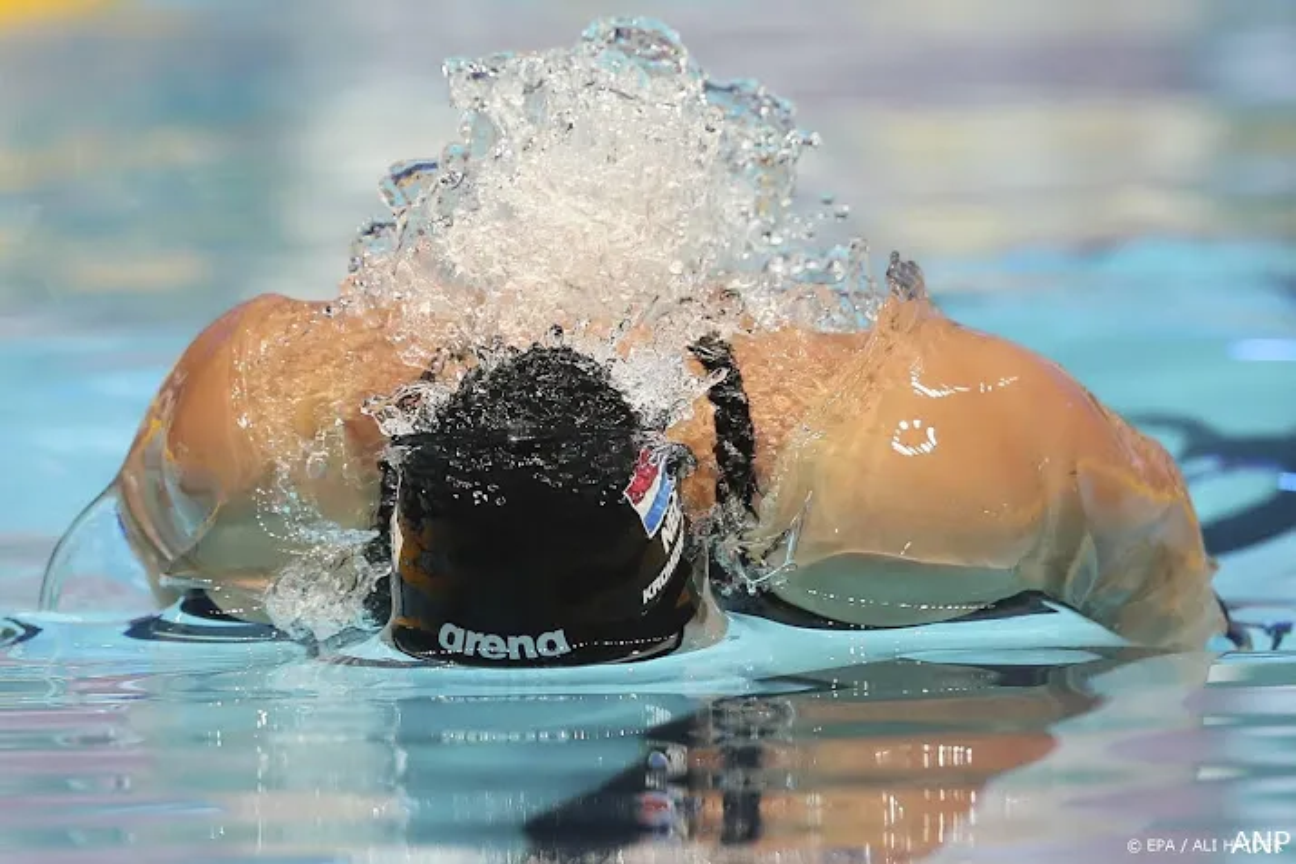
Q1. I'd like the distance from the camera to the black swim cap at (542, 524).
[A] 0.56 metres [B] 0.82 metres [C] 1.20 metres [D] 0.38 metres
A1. C

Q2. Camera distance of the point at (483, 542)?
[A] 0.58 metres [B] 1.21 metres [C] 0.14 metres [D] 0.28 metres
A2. B

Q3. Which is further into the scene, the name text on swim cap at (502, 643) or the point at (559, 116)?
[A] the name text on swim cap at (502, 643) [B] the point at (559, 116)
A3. B

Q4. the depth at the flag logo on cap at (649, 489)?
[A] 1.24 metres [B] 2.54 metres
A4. A

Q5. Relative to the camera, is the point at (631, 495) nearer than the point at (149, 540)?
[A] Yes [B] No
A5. A

